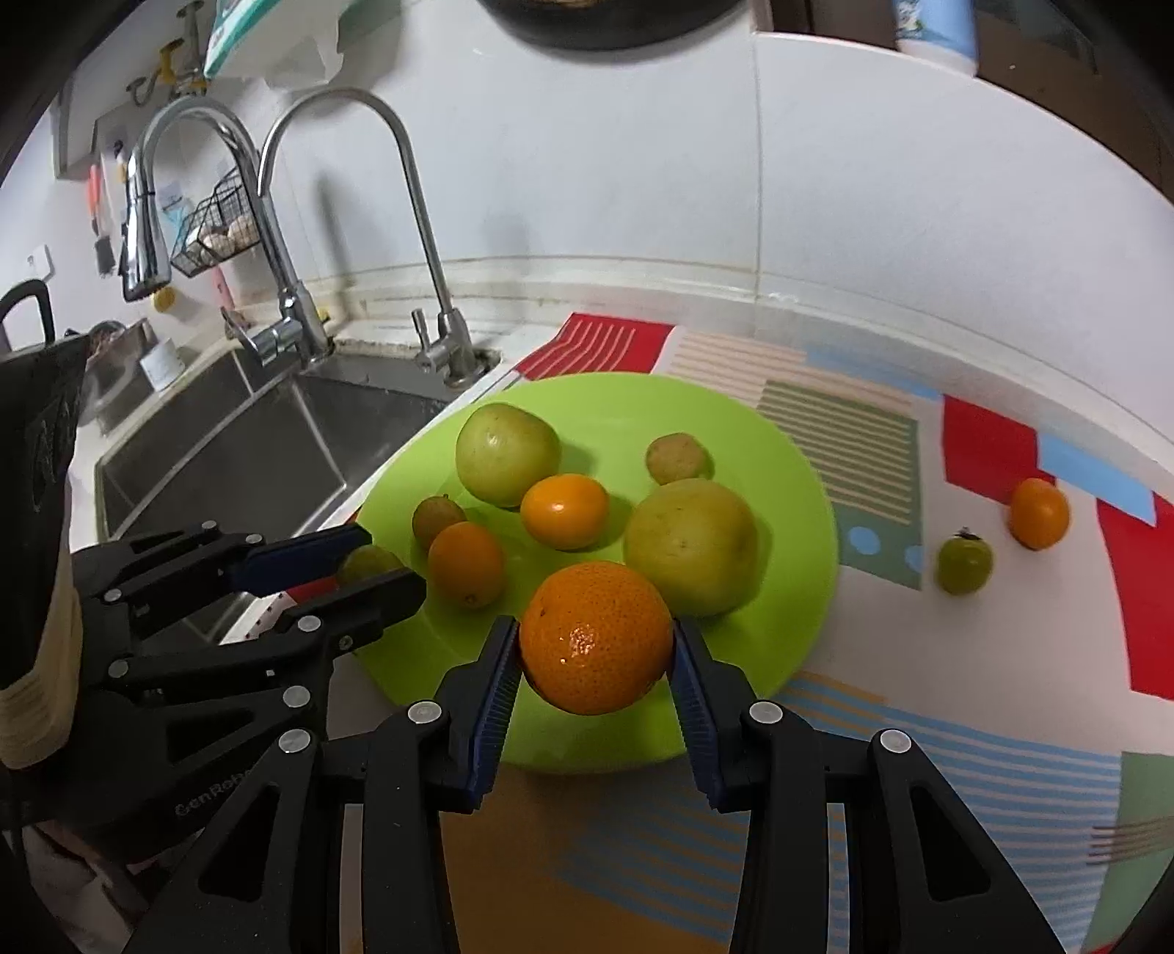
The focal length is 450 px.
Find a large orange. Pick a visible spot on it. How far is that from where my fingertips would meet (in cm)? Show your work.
Where the fingertips would meet: at (597, 629), depth ≈ 12.9 cm
Large orange: at (596, 637), depth ≈ 9.7 cm
Ahead = object depth − fingertip depth = 9.7 − 12.9 = -3.2 cm
Right of the fingertips ≈ 0.0 cm
Down from the fingertips ≈ -0.7 cm
Total distance = √(ahead² + right² + down²) = √((-3.2)² + 0.0² + (-0.7)²) = 3.3 cm
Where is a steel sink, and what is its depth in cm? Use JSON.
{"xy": [243, 448], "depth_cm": 37.4}
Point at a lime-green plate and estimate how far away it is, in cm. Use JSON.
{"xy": [778, 456], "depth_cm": 20.6}
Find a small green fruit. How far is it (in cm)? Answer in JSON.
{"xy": [963, 563], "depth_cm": 14.7}
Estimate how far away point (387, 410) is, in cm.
35.8
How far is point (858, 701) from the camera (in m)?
0.136
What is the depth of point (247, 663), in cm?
8.3
